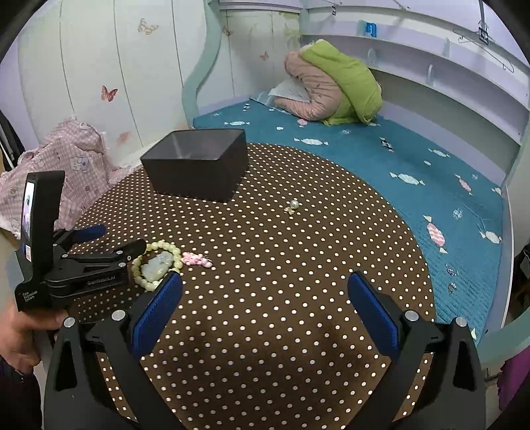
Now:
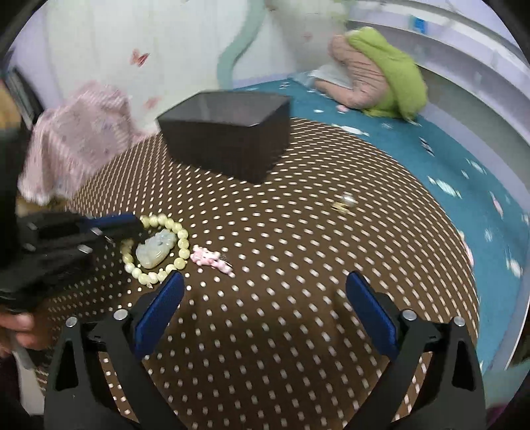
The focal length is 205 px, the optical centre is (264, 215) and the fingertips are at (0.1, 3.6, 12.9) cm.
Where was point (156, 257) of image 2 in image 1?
[158, 273]
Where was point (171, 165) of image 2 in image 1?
[155, 196]
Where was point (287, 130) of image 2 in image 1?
[245, 156]
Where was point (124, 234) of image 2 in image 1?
[135, 252]
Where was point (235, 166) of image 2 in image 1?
[206, 191]
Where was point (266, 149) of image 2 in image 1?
[229, 175]
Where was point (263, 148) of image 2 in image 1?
[226, 174]
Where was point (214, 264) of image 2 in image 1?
[199, 262]
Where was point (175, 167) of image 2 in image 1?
[159, 197]
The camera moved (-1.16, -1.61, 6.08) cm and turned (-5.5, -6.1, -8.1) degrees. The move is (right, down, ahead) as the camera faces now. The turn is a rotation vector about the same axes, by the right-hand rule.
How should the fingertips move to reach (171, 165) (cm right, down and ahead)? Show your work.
Same point in image 1: (155, 196)
Lens distortion: too large to triangulate
Estimated depth ≈ 25.0 cm
Right of the camera ≈ -12.5 cm
Down from the camera ≈ -6.8 cm
From the fingertips = (right, down, depth) − fingertips = (-12.5, -6.8, 25.0) − (0.1, 3.6, 12.9) = (-12.6, -10.4, 12.1) cm
Between the fingers? no
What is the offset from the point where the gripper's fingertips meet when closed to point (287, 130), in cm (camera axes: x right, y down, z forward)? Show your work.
Same point in image 1: (245, 156)
Lens distortion: too large to triangulate
Estimated depth ≈ 22.4 cm
Right of the camera ≈ 2.6 cm
Down from the camera ≈ -10.0 cm
From the fingertips = (right, down, depth) − fingertips = (2.6, -10.0, 22.4) − (0.1, 3.6, 12.9) = (2.5, -13.6, 9.5) cm
Between the fingers? no
